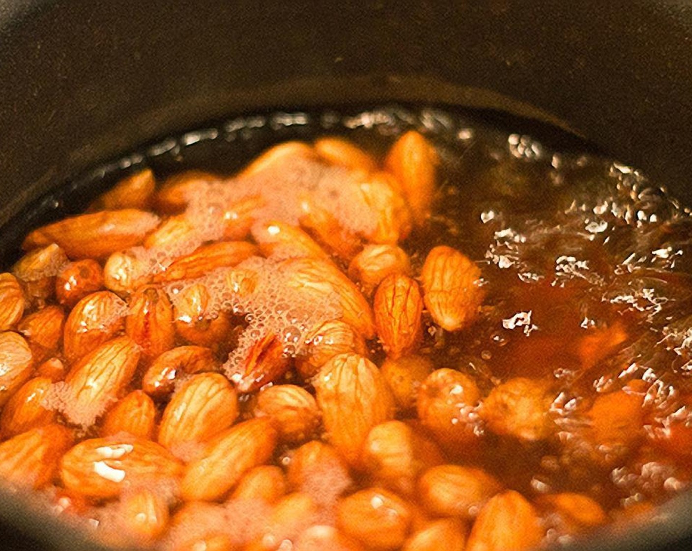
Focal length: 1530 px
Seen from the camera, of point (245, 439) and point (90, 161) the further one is point (90, 161).
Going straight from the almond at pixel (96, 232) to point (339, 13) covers 6 cm.
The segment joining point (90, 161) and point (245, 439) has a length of 8 cm.
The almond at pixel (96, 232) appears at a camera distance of 27 cm.
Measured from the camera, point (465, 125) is 29 cm away.
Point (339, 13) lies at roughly 28 cm from the camera.
